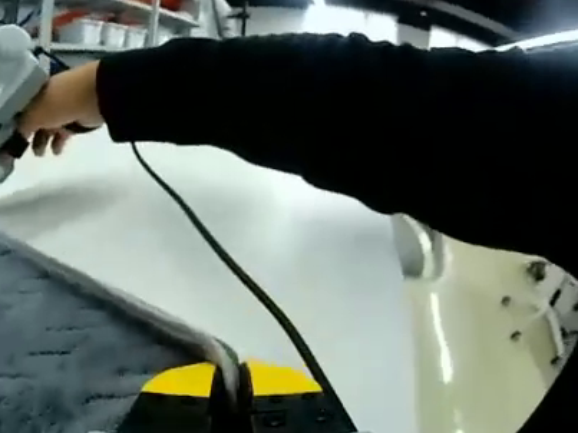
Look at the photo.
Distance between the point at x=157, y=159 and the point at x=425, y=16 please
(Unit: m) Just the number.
5.880

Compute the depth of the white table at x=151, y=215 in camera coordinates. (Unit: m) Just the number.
0.295

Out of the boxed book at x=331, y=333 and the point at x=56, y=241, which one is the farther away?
no boxed book visible

